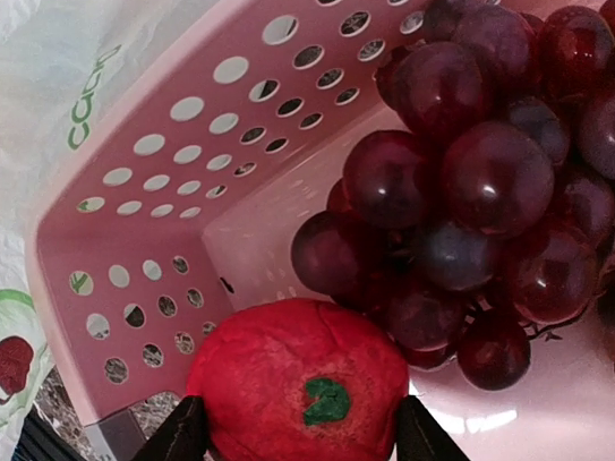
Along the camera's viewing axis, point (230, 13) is 6.3 cm out.
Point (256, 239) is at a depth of 15.3 cm.
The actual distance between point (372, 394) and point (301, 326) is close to 2.3 cm.
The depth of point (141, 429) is 10.0 cm.
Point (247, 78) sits 8.3 cm from the camera.
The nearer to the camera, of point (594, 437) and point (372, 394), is point (372, 394).
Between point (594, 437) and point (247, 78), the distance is 17.0 cm.
